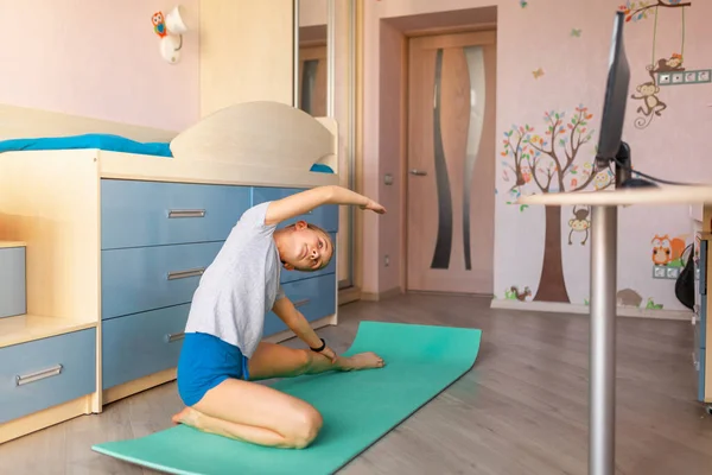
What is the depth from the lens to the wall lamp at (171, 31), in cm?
343.6
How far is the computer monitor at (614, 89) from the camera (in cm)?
112.0
